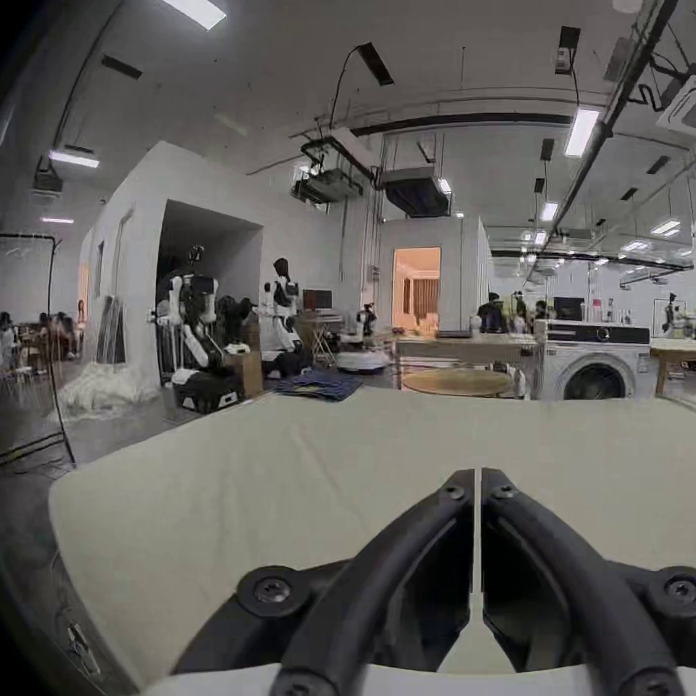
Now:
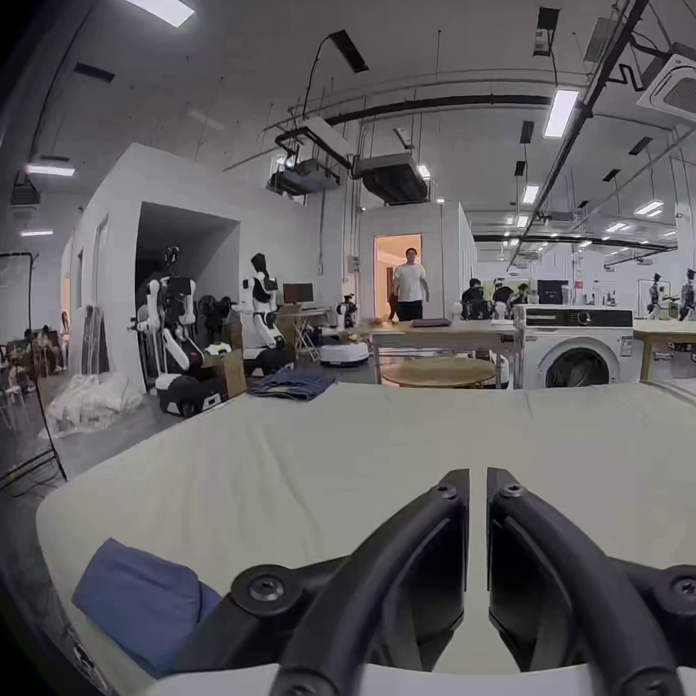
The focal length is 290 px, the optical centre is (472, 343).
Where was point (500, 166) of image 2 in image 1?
[520, 182]
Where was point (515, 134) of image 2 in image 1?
[536, 152]
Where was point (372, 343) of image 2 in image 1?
[393, 351]
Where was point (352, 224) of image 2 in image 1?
[373, 234]
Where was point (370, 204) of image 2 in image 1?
[392, 216]
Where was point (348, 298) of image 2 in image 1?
[368, 307]
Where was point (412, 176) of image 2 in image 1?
[434, 190]
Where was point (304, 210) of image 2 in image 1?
[327, 218]
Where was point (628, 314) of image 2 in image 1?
[645, 331]
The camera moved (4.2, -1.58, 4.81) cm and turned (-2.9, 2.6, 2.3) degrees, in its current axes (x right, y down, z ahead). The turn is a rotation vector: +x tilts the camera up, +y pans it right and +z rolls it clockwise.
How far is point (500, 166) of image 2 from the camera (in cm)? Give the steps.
Match in image 1: (520, 182)
Lens distortion: too large to triangulate
Estimated depth ≈ 771.6 cm
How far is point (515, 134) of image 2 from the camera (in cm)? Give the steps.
Match in image 1: (536, 152)
Lens distortion: too large to triangulate
Estimated depth ≈ 609.4 cm
